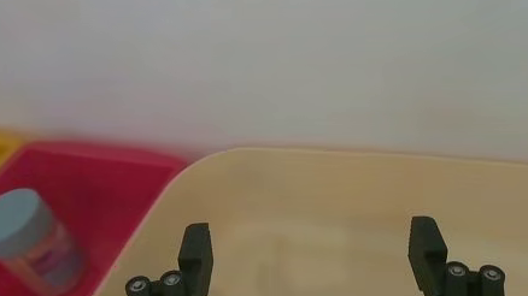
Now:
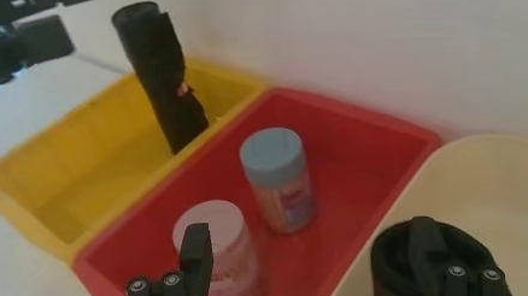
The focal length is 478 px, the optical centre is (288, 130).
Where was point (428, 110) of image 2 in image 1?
[177, 135]
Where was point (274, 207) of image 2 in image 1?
[28, 275]
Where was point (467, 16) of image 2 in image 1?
[167, 40]
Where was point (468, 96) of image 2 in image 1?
[203, 116]
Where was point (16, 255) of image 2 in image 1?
out of view
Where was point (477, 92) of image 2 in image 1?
[208, 110]
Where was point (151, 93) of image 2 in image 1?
out of view
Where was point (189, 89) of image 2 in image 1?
out of view
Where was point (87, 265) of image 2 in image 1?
out of view
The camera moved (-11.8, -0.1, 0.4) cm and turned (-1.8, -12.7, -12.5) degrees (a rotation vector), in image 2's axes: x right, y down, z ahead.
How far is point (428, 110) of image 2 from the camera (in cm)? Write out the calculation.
Same point in image 1: (177, 135)
Lens distortion: small
Without the rotation = (177, 135) rotated by (1.8, 12.7, 12.5) degrees = (287, 108)
Shift in x = 287 − 428 = -141 px
Pixels from centre = 287 − 288 = -1 px
Depth = (focal length × move right − pixels from centre × move ahead) ÷ shift = (478 × (-11.8) − (-1) × 0.4) ÷ (-141) = (-5640.4 − (-0.4)) ÷ (-141) = -5640 ÷ (-141) = 40.0 cm
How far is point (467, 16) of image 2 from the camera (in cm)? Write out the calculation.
Same point in image 1: (167, 40)
Lens distortion: small
Without the rotation = (167, 40) rotated by (1.8, 12.7, 12.5) degrees = (297, 15)
Shift in x = 297 − 467 = -170 px
Pixels from centre = 297 − 288 = 9 px
Depth = (focal length × move right − pixels from centre × move ahead) ÷ shift = (478 × (-11.8) − 9 × 0.4) ÷ (-170) = (-5640.4 − 3.6) ÷ (-170) = -5644 ÷ (-170) = 33.2 cm
